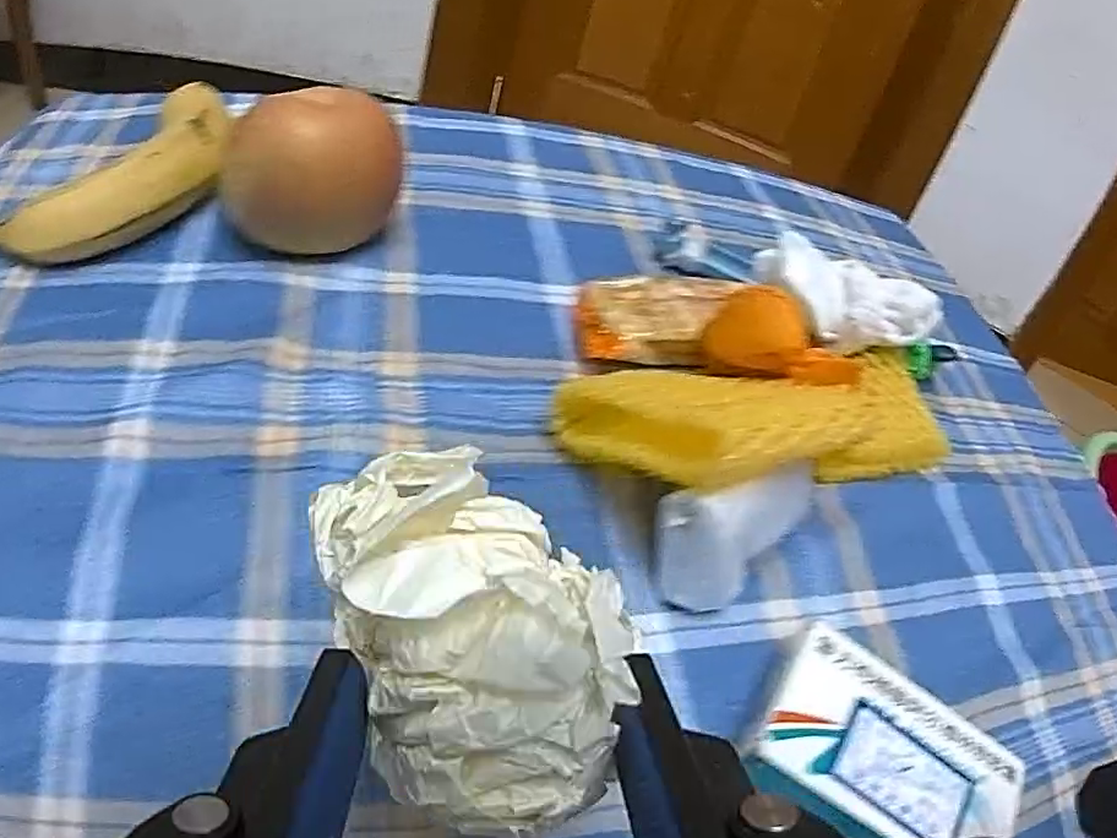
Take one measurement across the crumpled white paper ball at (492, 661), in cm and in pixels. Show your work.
Physical size: about 6.6 cm
Edges: (431, 451), (543, 834)
Apparent size = sqrt((543 - 431)^2 + (834 - 451)^2) = 399 px
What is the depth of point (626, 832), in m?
0.16
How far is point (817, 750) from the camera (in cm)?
16.7
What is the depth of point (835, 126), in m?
1.34
